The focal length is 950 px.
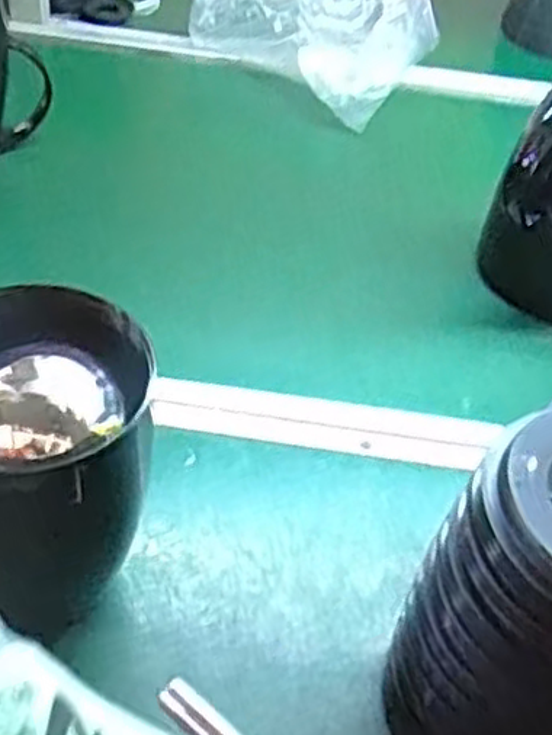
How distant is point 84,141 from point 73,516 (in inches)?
19.47

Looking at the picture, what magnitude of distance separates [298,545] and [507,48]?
838 millimetres

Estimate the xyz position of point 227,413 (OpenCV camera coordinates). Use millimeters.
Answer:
(-36, 34, 703)

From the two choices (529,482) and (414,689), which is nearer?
(529,482)

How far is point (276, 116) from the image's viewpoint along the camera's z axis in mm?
991

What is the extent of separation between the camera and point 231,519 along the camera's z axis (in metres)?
0.64

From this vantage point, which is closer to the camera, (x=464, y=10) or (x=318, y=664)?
(x=318, y=664)

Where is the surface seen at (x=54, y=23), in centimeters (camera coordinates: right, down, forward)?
(-26.5, -41.0, 110.2)

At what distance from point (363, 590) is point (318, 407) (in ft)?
0.50

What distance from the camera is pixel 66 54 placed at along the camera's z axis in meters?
1.03

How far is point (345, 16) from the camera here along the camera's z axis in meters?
1.08

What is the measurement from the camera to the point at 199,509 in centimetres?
64.2

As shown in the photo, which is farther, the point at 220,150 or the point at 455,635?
the point at 220,150

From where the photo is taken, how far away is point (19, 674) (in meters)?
0.21

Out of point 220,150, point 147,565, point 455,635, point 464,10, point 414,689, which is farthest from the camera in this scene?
point 464,10

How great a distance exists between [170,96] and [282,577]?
582 mm

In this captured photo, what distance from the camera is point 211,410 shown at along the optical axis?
0.70m

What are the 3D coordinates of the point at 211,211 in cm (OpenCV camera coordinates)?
(-6.2, -15.0, 89.8)

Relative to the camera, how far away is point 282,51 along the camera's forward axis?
1013mm

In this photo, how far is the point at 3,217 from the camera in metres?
0.88

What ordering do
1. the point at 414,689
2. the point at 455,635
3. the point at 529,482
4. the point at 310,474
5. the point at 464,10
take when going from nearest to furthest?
the point at 529,482
the point at 455,635
the point at 414,689
the point at 310,474
the point at 464,10

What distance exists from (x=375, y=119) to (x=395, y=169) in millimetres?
89

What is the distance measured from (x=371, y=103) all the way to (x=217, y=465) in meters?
0.52
